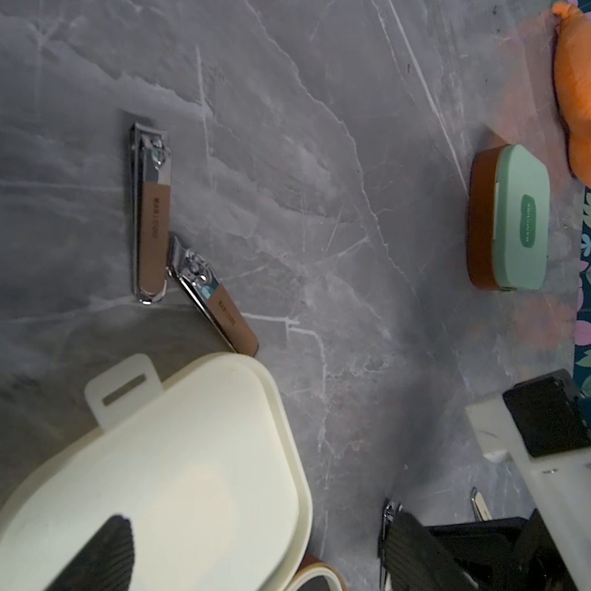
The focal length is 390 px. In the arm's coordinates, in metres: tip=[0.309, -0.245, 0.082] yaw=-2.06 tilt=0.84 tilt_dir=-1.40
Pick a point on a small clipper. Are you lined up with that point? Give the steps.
Small clipper: pixel (192, 272)
Where the gripper would land if it went straight down: (157, 464)
Error right in the image ≈ 0.012 m
Error up in the image ≈ 0.065 m
Image right, in the arm's axes = (cos(yaw), sin(yaw)) = (cos(-2.06), sin(-2.06)) = (-0.470, -0.883)
Image up, in the arm's axes = (-sin(yaw), cos(yaw)) = (0.883, -0.470)
Move = error right * image right + error up * image up = 0.012 * (-0.470, -0.883) + 0.065 * (0.883, -0.470) = (0.052, -0.041) m
Target = tip + move = (0.309, -0.245) + (0.052, -0.041) = (0.361, -0.286) m
Length of the move = sqrt(0.052^2 + (-0.041)^2) = 0.066 m
Lined up (within 0.02 m)? 0.066 >= 0.02, so no
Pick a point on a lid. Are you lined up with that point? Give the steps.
Lid: pixel (521, 172)
Where the gripper would land if it went straight down: (157, 464)
Error right in the image ≈ 0.304 m
Error up in the image ≈ 0.159 m
Image right, in the arm's axes = (cos(yaw), sin(yaw)) = (cos(-2.06), sin(-2.06)) = (-0.470, -0.883)
Image up, in the arm's axes = (-sin(yaw), cos(yaw)) = (0.883, -0.470)
Move = error right * image right + error up * image up = 0.304 * (-0.470, -0.883) + 0.159 * (0.883, -0.470) = (-0.002, -0.343) m
Target = tip + move = (0.309, -0.245) + (-0.002, -0.343) = (0.307, -0.588) m
Length of the move = sqrt((-0.002)^2 + (-0.343)^2) = 0.343 m
Lined up (within 0.02 m)? 0.343 >= 0.02, so no
